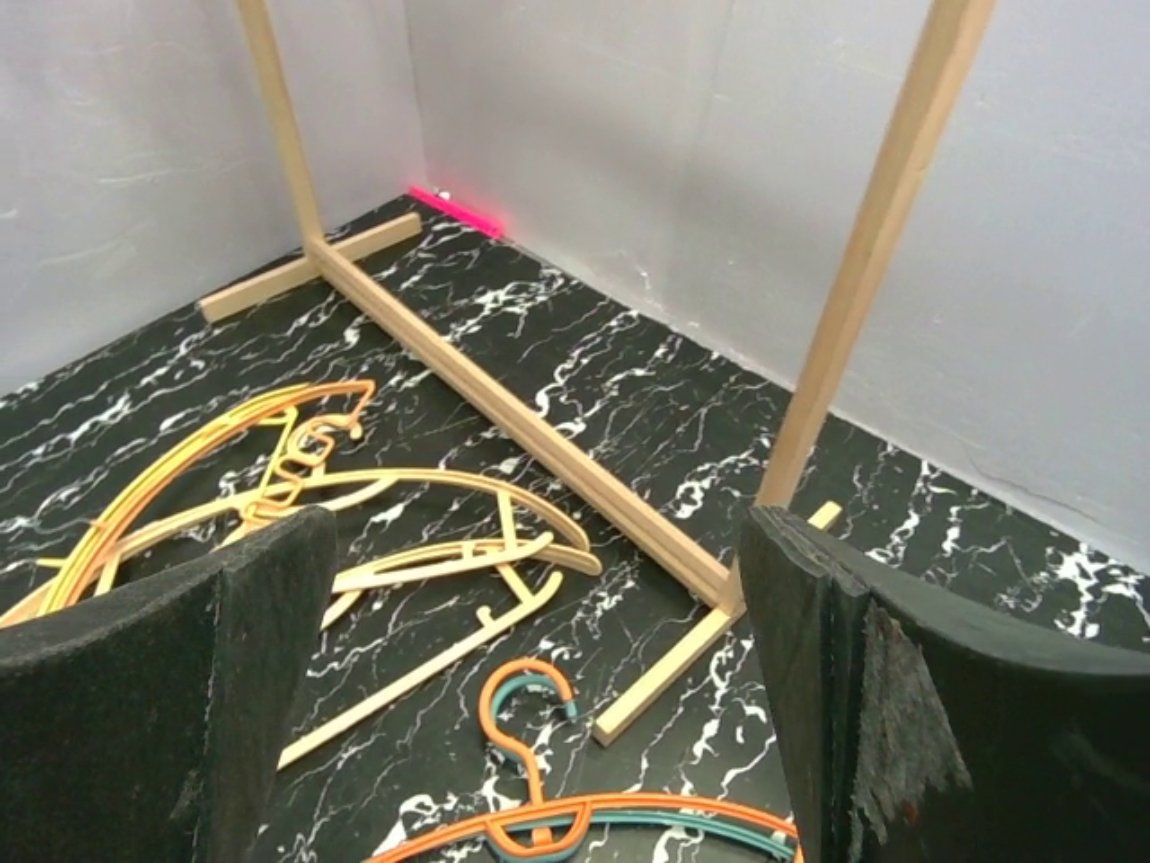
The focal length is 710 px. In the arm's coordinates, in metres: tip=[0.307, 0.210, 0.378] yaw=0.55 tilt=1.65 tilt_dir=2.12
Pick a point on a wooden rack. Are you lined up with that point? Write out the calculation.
Wooden rack: pixel (892, 178)
Going straight down, the gripper lands: below the picture
Offset right in the picture ≈ 0.131 m
Offset up in the picture ≈ 0.160 m
Picture right, in the arm's axes = (cos(yaw), sin(yaw)) = (cos(0.55), sin(0.55)) = (0.853, 0.523)
Picture up, in the arm's axes = (-sin(yaw), cos(yaw)) = (-0.523, 0.853)
Move = offset right · picture right + offset up · picture up = 0.131 · (0.853, 0.523) + 0.160 · (-0.523, 0.853) = (0.028, 0.205) m
Goal = tip + move = (0.307, 0.210) + (0.028, 0.205) = (0.335, 0.415) m
Length of the move = √(0.028² + 0.205²) = 0.207 m
Lined up (within 0.02 m)? 0.207 ≥ 0.02, so no
